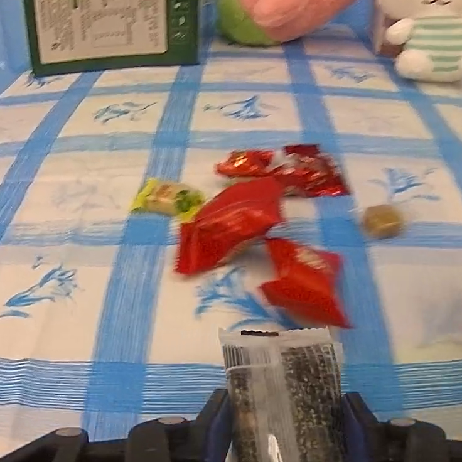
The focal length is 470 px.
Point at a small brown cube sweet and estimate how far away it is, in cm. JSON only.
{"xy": [381, 219], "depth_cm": 29.8}
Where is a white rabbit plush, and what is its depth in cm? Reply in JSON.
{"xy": [437, 10], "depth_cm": 44.3}
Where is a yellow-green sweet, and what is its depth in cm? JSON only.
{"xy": [167, 197], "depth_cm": 29.5}
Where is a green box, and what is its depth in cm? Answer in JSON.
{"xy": [113, 20], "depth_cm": 43.6}
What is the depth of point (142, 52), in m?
0.47
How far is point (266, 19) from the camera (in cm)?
47.5
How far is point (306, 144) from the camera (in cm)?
34.8
